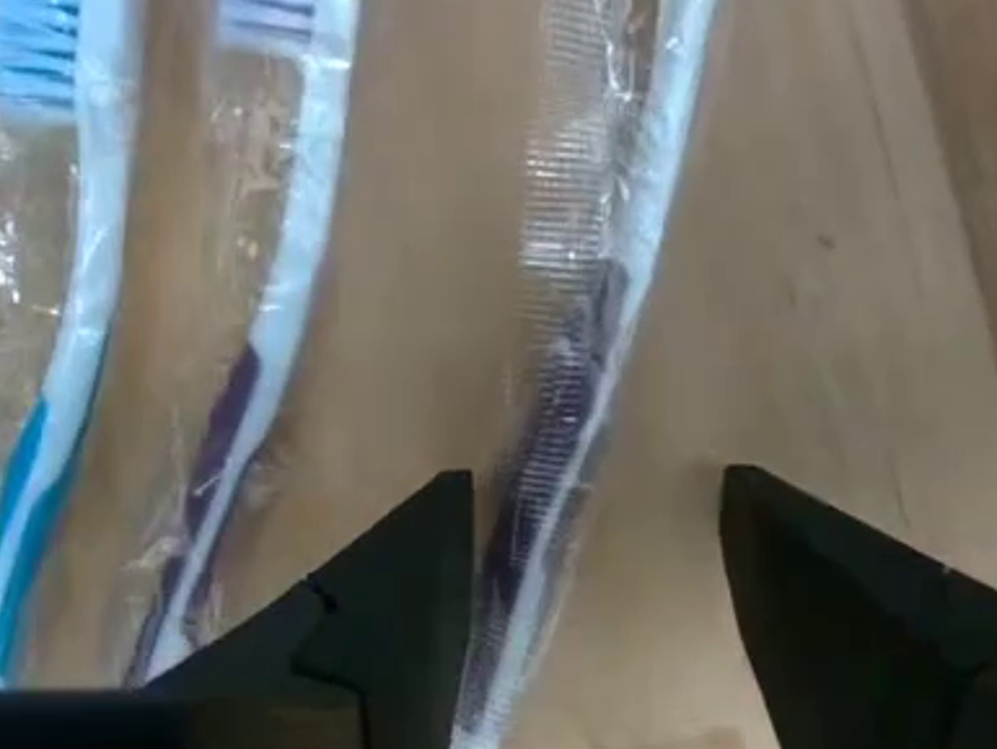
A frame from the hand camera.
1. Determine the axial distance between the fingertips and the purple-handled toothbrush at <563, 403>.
0.008 meters.
